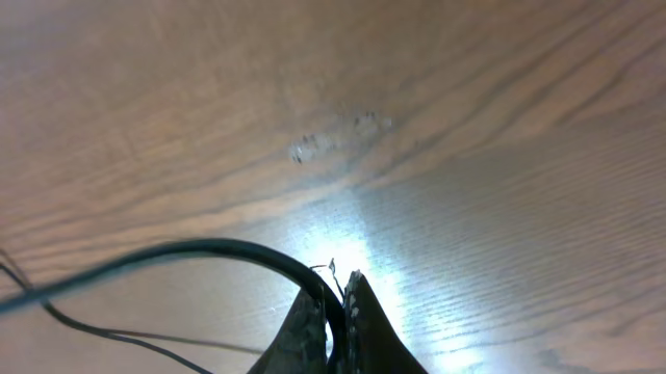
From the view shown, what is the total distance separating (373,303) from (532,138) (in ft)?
0.71

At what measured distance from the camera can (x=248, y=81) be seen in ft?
0.83

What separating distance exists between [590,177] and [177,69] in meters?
0.32

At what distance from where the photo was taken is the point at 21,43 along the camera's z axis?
0.884 feet

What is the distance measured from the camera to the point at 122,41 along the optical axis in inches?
10.16

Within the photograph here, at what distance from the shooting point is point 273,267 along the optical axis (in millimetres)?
293

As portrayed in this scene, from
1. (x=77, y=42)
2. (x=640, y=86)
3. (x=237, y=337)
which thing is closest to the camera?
(x=640, y=86)

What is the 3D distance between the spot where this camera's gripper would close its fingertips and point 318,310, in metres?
0.02

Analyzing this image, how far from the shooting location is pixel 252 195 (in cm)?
27.8

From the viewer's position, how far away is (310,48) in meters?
0.24

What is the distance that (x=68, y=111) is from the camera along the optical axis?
0.28 meters

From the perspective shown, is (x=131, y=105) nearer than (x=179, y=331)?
Yes

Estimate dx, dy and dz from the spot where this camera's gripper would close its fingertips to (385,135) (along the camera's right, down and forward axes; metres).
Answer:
(0.041, -0.072, 0.155)

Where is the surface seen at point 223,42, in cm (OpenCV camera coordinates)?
(-7.9, -10.6, 24.8)

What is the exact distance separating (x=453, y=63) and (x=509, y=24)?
0.04 meters

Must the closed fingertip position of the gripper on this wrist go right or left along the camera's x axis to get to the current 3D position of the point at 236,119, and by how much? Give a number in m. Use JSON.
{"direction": "left", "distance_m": 0.072}

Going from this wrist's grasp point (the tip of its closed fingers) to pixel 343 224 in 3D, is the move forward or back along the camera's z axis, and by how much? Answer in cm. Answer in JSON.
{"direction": "forward", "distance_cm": 17.9}

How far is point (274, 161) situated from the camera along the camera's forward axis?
26.8 centimetres

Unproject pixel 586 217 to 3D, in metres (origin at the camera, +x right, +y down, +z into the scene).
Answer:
(0.188, 0.024, 0.246)

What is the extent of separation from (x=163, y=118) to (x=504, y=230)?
0.923 ft

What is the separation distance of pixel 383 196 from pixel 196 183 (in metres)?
0.15

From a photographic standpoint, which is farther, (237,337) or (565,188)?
(237,337)

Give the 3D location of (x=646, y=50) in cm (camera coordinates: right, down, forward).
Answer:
(20.2, -8.6, 21.3)

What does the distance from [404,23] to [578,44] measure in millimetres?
113

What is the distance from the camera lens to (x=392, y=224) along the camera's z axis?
0.879 feet

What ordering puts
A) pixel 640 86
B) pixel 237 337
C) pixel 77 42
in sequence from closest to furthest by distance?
pixel 640 86 < pixel 77 42 < pixel 237 337
